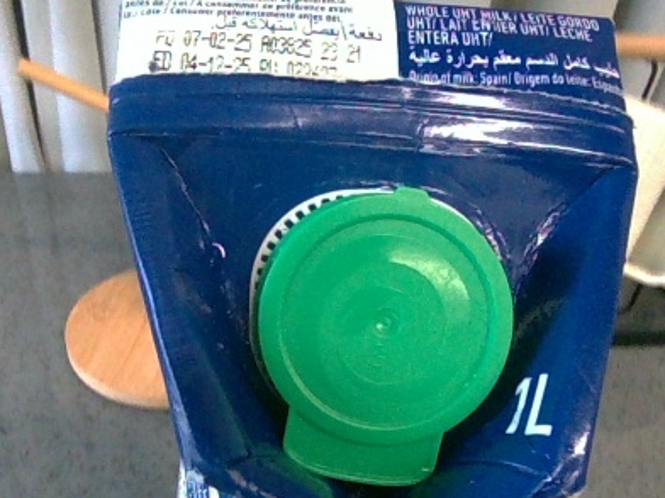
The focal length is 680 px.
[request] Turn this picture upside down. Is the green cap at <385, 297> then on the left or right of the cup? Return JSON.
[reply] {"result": "right"}
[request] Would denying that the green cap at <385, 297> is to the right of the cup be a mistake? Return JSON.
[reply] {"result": "no"}
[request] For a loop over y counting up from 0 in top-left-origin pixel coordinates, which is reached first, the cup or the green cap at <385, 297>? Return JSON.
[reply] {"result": "the cup"}
